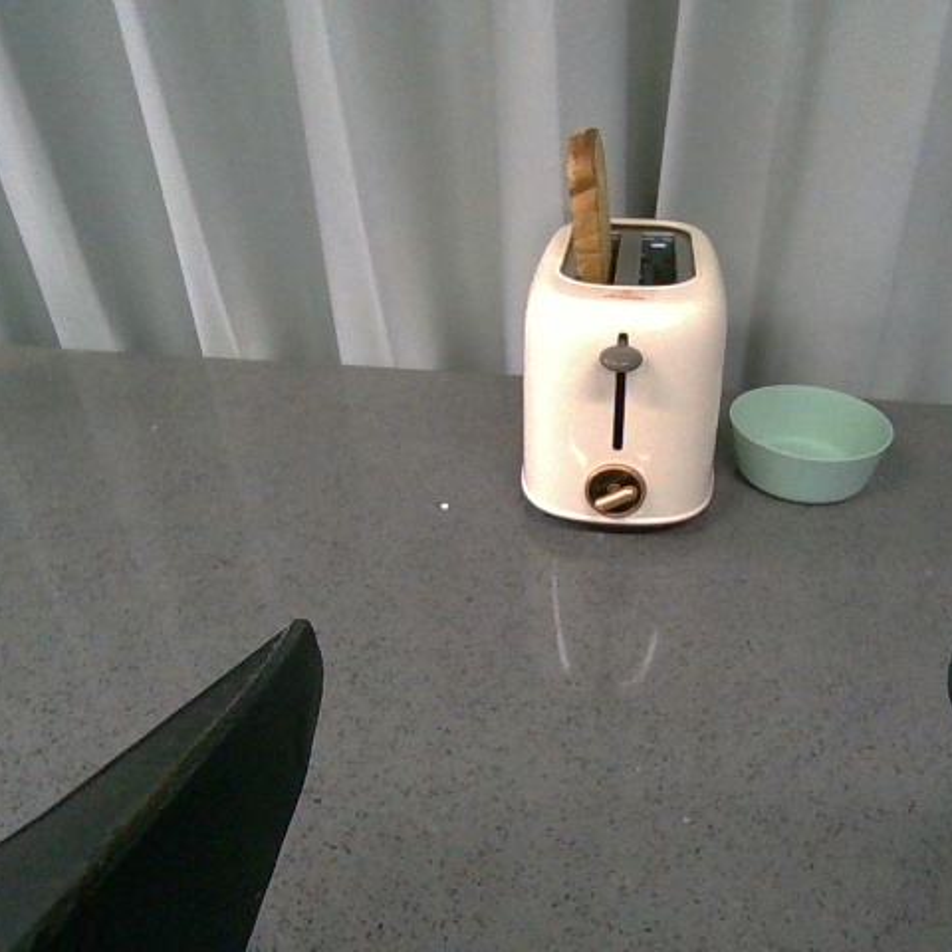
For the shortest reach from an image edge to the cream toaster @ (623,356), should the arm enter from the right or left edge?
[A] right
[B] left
A
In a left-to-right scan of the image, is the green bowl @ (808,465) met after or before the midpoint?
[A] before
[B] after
B
